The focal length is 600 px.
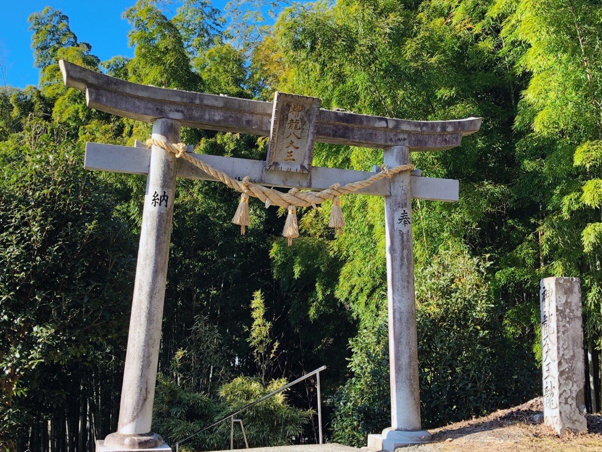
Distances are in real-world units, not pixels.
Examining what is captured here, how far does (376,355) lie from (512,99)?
141 inches

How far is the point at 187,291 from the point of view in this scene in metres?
9.65

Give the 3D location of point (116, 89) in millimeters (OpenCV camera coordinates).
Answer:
(-1387, -1023, 4489)

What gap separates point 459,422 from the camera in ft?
18.7

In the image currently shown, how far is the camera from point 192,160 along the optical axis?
15.2 feet

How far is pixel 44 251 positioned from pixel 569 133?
5.19 m

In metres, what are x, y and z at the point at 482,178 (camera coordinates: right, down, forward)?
(2.15, -0.56, 7.20)

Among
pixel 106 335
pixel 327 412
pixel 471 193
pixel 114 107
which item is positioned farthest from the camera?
pixel 327 412

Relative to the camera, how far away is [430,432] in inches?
201

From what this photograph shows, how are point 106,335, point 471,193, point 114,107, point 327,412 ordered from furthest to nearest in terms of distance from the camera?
1. point 327,412
2. point 471,193
3. point 106,335
4. point 114,107

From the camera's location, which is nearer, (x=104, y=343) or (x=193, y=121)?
(x=193, y=121)

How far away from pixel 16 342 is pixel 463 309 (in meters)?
4.34

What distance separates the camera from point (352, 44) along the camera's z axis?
22.9ft

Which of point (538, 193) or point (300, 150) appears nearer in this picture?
point (300, 150)

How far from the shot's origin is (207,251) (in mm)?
9662

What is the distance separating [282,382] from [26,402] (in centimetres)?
346

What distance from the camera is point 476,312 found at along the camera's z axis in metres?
6.31

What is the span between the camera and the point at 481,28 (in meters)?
7.59

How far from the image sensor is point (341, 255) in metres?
8.50

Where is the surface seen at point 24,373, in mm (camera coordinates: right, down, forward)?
(-2476, 1318, 5333)

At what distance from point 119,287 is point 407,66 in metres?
4.02

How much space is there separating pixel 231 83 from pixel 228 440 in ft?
19.9

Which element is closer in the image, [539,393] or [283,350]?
[539,393]
